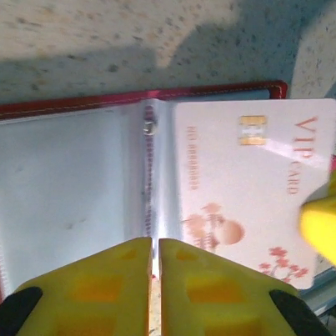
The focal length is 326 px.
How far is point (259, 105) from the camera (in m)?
0.11
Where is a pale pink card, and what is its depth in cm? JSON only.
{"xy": [243, 187], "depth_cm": 12.5}
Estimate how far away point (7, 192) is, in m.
0.12
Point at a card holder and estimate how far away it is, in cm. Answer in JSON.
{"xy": [50, 178], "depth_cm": 12.3}
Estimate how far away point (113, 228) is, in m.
0.14
